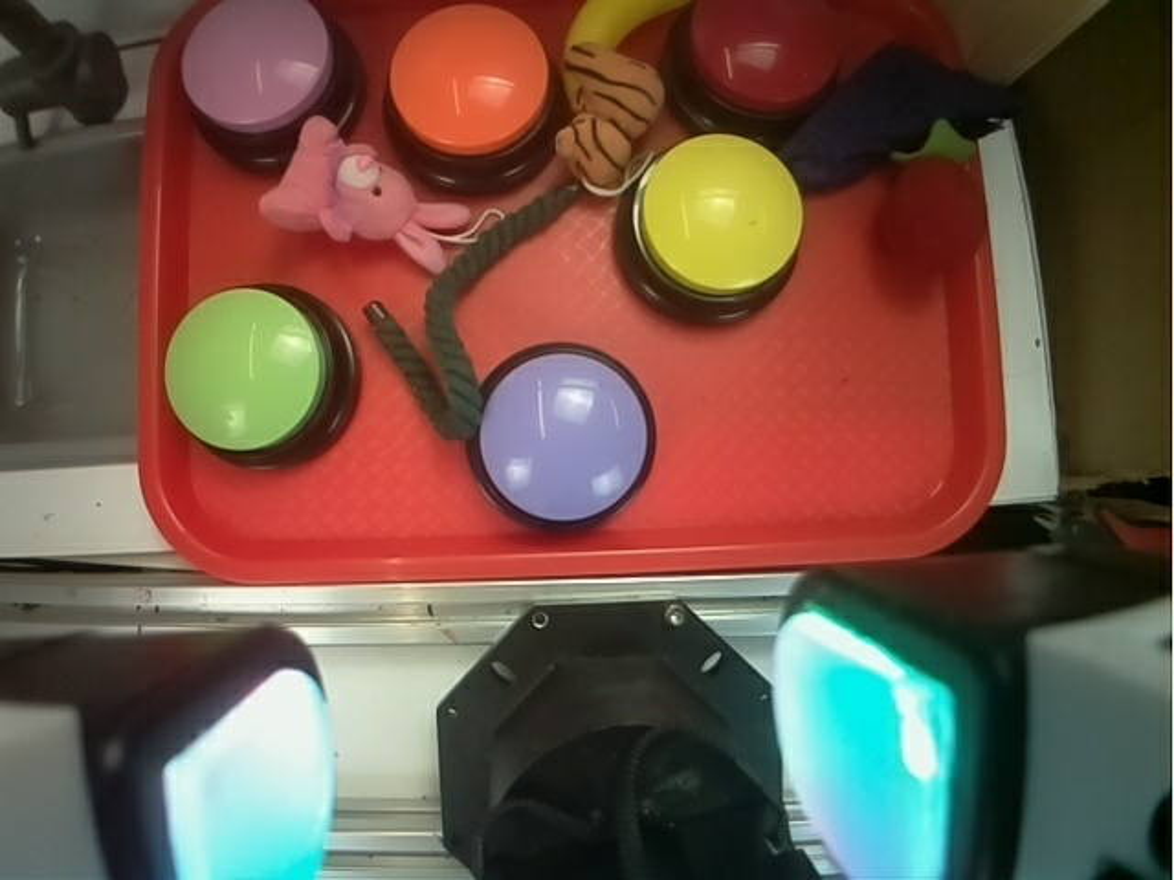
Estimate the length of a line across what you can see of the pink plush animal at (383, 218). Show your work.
Actual span ≈ 7.9 cm
Opposite edges: (289, 165), (443, 253)
Apparent span = √((443 - 289)² + (253 - 165)²) = 177 px
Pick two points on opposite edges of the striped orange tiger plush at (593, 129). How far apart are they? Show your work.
Actual span ≈ 5.4 cm
Opposite edges: (576, 174), (623, 55)
Apparent span = √((623 - 576)² + (174 - 55)²) = 128 px
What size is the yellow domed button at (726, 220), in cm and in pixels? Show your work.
Actual span ≈ 7.2 cm
Opposite edges: (662, 157), (778, 272)
Apparent span = √((778 - 662)² + (272 - 157)²) = 163 px
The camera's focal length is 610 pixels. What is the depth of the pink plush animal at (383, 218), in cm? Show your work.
Depth = focal length × actual span / apparent span = 610 × 7.9 / 177 = 27.2 cm
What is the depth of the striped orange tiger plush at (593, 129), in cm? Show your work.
Depth = focal length × actual span / apparent span = 610 × 5.4 / 128 = 25.7 cm
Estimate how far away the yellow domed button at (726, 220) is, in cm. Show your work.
Depth = focal length × actual span / apparent span = 610 × 7.2 / 163 = 26.9 cm
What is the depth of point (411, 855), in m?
0.28
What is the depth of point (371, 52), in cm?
29.2
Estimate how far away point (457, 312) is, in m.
0.29
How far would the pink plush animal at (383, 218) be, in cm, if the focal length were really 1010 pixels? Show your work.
Depth = focal length × actual span / apparent span = 1010 × 7.9 / 177 = 45.1 cm
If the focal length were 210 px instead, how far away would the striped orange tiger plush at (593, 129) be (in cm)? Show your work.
Depth = focal length × actual span / apparent span = 210 × 5.4 / 128 = 8.9 cm
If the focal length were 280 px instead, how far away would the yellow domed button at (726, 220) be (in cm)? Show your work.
Depth = focal length × actual span / apparent span = 280 × 7.2 / 163 = 12.4 cm
